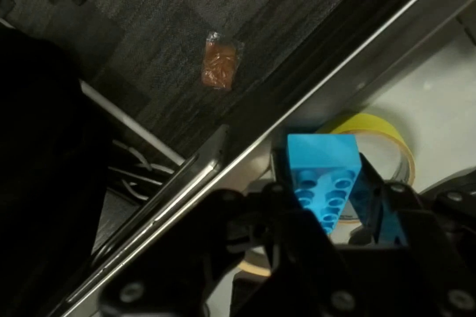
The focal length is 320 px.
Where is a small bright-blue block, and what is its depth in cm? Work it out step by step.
Location: (324, 157)
Endpoints: (293, 183), (353, 183)
Size in the image = 353 - 293 = 60 px
True size ≈ 2.9 cm
Depth = focal length × true size / size in the image = 320 × 2.9 / 60 = 15.5 cm
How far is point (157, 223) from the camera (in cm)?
22.6
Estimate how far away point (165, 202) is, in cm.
22.7
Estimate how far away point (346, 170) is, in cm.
15.2
